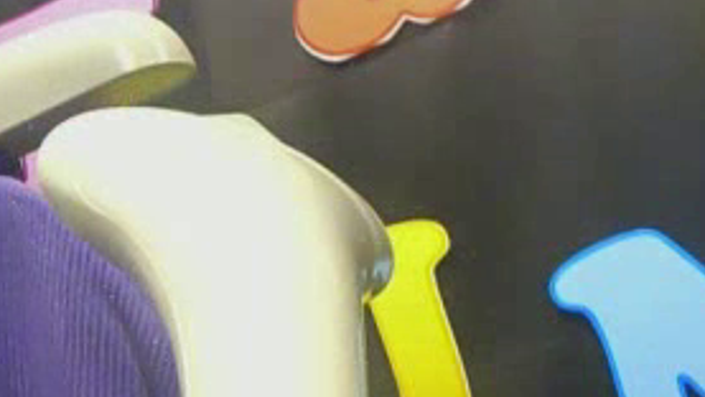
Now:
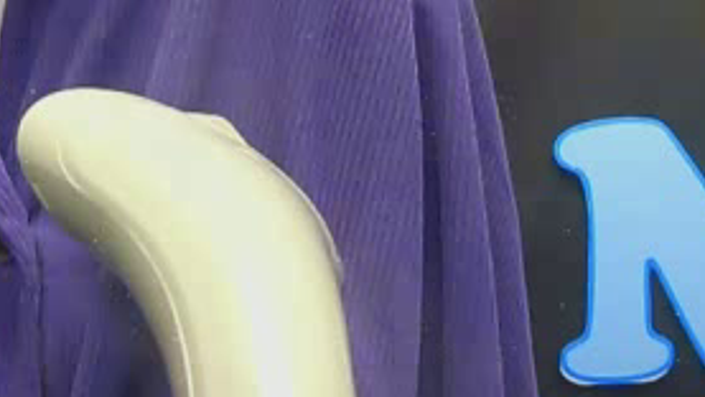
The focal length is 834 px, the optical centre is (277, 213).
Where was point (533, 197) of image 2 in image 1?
[538, 351]
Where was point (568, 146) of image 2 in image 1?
[565, 285]
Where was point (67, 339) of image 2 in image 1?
out of view
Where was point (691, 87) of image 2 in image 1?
[673, 178]
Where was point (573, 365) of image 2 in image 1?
out of view
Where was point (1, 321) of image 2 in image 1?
out of view
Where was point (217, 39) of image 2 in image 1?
out of view
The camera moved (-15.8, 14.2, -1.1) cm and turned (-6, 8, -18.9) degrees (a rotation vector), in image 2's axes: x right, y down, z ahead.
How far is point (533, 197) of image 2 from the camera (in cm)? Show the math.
Match in image 1: (538, 351)
Lens distortion: too large to triangulate
Estimated depth ≈ 81.7 cm
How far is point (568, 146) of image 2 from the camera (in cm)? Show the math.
Match in image 1: (565, 285)
Lens distortion: too large to triangulate
Estimated depth ≈ 81.9 cm
